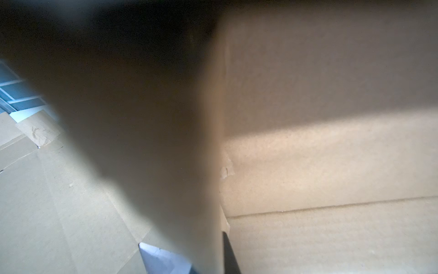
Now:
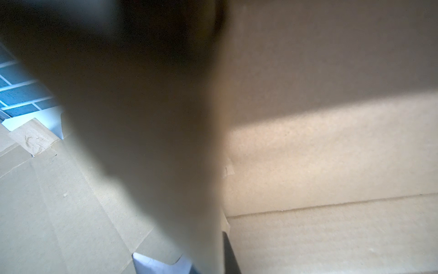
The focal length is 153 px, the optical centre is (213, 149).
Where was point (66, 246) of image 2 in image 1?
[71, 235]
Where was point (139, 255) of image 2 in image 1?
[145, 245]
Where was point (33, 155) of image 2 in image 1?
[39, 147]
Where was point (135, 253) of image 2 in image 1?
[142, 243]
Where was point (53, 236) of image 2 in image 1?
[58, 225]
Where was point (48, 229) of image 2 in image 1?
[53, 218]
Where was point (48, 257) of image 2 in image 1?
[53, 245]
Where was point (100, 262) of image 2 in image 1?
[106, 251]
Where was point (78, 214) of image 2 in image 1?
[84, 204]
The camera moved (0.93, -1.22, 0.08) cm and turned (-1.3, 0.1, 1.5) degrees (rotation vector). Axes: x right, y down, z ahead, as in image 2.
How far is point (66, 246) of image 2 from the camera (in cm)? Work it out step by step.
In image 1: (71, 235)
Lens distortion: small, but non-square pixels can throw off triangulation
Estimated depth ≈ 17.3 cm
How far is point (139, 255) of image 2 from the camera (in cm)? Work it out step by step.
In image 1: (145, 245)
Lens distortion: small, but non-square pixels can throw off triangulation
Estimated depth ≈ 15.5 cm
